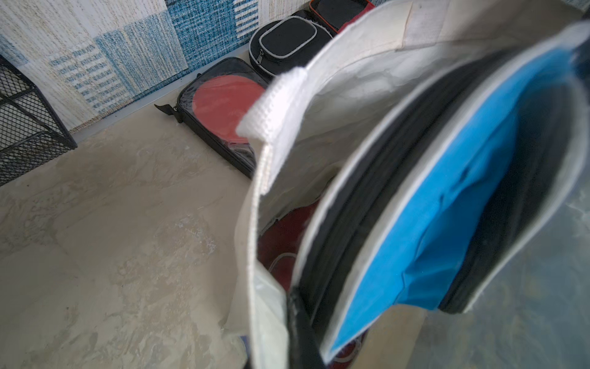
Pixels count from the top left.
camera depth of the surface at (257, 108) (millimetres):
79
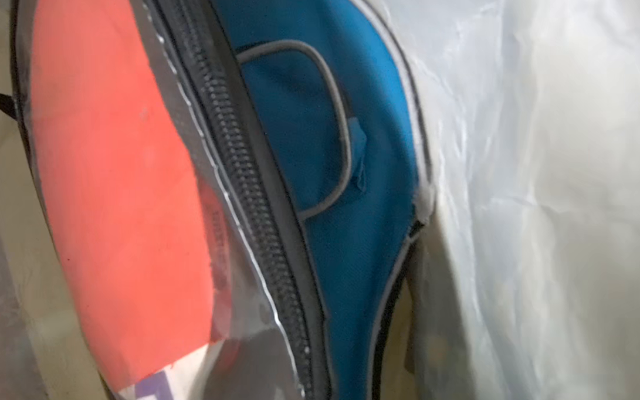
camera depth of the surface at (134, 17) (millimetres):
97
